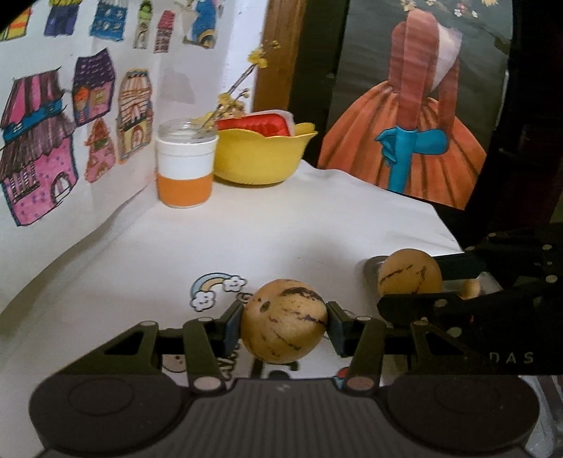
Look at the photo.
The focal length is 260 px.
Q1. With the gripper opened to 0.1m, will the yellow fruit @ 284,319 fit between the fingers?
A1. yes

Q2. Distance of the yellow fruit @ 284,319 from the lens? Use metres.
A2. It's about 0.127m away.

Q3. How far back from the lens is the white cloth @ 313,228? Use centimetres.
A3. It's roughly 34.6cm from the lens.

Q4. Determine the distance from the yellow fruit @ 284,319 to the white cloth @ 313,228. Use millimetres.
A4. I get 231mm.

